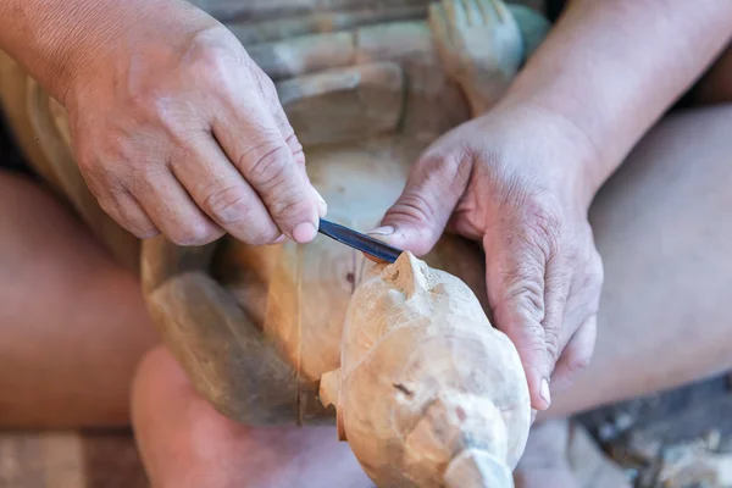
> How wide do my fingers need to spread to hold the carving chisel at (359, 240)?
0.7 centimetres.
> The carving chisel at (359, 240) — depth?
55.9 centimetres.
